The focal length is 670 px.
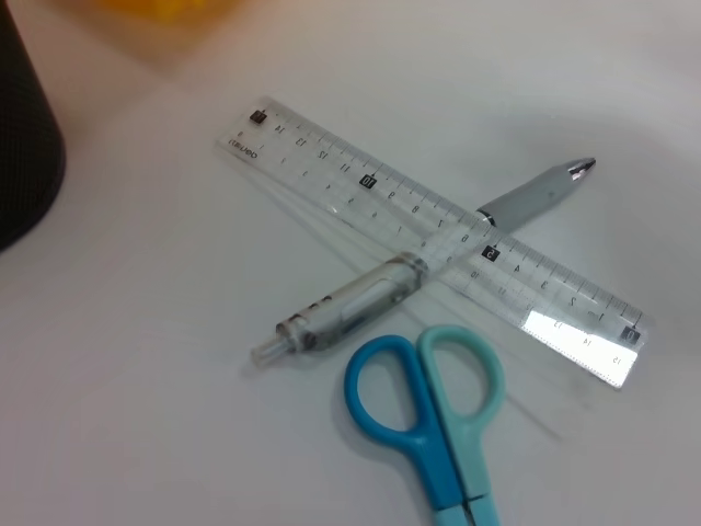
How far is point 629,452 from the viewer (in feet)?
0.714

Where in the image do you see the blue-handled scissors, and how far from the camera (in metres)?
(434,406), 0.210 metres

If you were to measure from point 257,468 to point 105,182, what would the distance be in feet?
0.370

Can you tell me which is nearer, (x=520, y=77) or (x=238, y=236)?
(x=238, y=236)

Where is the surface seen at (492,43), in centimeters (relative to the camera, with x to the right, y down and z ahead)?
(6.3, -9.5, 28.5)

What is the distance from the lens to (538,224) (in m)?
0.250

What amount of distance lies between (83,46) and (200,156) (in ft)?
0.218

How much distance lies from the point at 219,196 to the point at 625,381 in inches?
6.07

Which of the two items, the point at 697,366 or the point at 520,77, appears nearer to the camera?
the point at 697,366

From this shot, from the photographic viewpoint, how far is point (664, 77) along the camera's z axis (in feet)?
0.945

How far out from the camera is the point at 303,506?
199mm

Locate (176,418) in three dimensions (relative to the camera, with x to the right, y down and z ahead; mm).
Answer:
(-51, 47, 206)

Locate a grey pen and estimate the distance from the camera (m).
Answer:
(362,302), 0.218 m

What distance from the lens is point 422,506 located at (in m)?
0.203

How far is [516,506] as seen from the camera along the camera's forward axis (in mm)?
206

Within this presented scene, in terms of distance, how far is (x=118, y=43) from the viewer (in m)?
0.262

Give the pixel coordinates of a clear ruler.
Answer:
[438, 236]

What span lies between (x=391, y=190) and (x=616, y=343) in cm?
9.5

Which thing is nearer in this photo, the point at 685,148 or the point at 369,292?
the point at 369,292

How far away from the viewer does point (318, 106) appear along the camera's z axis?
26.1 centimetres
